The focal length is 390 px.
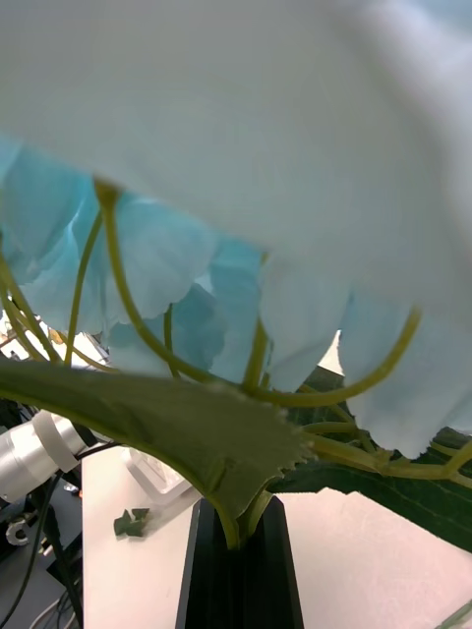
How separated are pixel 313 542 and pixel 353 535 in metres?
0.054

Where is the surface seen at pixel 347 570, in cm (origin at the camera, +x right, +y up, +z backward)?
(13.8, -30.1, -45.2)

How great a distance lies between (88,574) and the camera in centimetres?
65.0

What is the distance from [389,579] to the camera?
423mm

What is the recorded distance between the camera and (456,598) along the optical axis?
1.247 ft

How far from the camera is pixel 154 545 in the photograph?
0.631 m

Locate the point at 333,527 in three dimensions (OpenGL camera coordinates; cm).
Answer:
(13.5, -27.9, -50.5)

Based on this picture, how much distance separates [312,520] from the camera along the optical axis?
1.737ft

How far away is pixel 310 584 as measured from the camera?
0.459m

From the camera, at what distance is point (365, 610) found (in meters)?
0.410

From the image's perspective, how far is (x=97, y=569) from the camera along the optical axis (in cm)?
64.9

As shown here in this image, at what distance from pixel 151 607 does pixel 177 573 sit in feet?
0.171

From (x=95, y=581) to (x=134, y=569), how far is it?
0.078 metres

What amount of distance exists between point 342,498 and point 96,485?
578 mm

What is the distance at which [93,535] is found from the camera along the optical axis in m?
0.727

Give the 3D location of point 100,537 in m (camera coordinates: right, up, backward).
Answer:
(-0.242, -0.412, -0.712)

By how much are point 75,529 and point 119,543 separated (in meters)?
1.199
